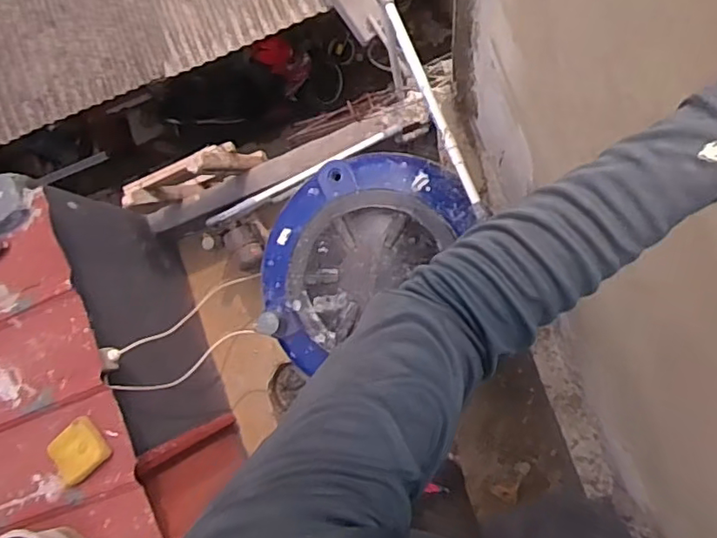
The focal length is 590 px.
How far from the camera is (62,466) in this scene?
152.9cm

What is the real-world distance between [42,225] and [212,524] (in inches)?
61.14

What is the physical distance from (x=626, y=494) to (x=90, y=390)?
5.043ft

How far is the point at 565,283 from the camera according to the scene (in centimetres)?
37.6

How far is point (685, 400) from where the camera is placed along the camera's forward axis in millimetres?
1022

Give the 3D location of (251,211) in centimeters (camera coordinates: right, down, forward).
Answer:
(-38.2, -20.7, 212.3)

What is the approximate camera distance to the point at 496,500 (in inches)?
86.03

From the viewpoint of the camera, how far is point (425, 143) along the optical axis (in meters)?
2.230

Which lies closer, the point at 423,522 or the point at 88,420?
the point at 423,522

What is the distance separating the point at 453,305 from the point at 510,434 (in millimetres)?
1945

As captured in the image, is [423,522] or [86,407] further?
[86,407]

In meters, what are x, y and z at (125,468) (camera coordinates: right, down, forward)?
(-0.601, 0.516, 1.529)

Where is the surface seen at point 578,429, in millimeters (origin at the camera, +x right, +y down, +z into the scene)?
(718, 525, 1936)

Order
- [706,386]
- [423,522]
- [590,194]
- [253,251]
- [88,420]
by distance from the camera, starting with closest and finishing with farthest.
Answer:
[590,194] < [423,522] < [706,386] < [88,420] < [253,251]

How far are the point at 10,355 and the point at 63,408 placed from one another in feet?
0.708

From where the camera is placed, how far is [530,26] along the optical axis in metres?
1.063

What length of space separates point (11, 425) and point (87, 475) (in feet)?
0.876

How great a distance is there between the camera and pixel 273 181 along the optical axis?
7.226ft

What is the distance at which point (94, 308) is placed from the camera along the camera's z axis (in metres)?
1.943

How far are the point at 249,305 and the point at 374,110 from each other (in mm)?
917

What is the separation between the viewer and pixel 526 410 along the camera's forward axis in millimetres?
2162

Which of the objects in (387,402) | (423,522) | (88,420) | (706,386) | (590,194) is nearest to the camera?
(387,402)

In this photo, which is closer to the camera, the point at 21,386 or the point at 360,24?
the point at 21,386
